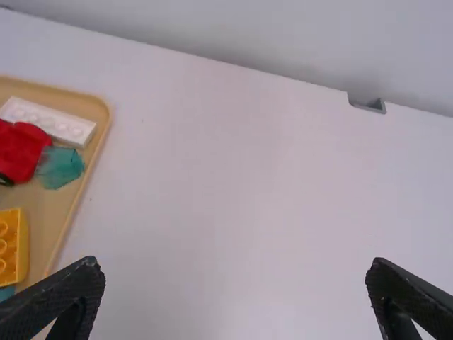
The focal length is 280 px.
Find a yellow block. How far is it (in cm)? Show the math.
Pixel: (13, 246)
Endpoints: (14, 208), (14, 284)
Size in pixels = 284 - 208 = 76 px
Actual size ≈ 6.5 cm
Distance from the camera = focal length · actual size / size in pixels = 280 · 6.5 / 76 = 23.9 cm
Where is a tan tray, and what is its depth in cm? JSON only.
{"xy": [60, 213], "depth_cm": 26.9}
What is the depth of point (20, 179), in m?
0.26
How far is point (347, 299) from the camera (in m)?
0.29
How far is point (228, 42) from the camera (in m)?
0.43
